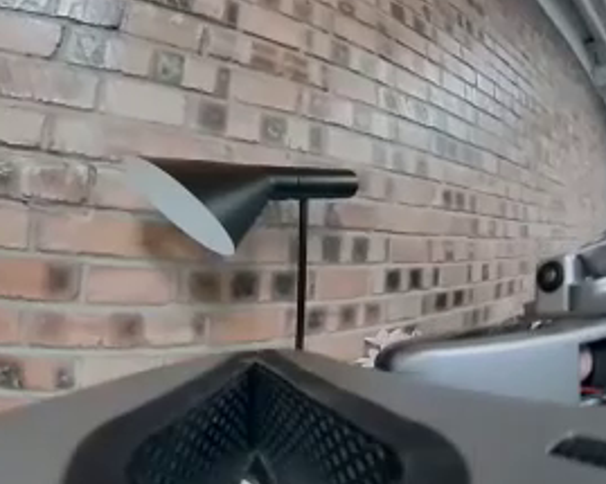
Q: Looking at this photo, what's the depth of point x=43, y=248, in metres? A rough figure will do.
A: approx. 0.34m
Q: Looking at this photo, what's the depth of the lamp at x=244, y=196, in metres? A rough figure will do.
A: approx. 0.35m
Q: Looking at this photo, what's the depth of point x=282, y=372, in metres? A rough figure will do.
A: approx. 0.10m
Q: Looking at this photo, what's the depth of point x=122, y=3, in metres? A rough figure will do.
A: approx. 0.35m
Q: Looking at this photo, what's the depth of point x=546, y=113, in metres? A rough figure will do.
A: approx. 1.27m
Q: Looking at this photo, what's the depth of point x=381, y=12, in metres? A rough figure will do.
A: approx. 0.64m
